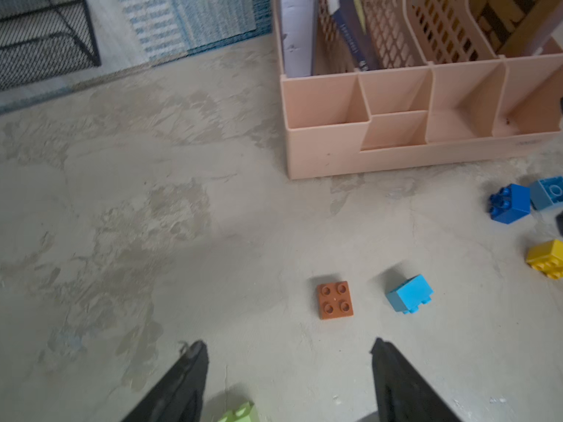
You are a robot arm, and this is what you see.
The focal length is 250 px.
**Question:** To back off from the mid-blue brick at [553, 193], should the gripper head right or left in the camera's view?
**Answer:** left

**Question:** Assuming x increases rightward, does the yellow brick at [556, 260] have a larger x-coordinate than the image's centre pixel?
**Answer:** yes

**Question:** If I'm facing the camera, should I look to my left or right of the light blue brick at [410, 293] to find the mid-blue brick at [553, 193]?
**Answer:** left

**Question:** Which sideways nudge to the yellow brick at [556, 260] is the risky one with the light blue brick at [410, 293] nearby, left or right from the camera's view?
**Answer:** left

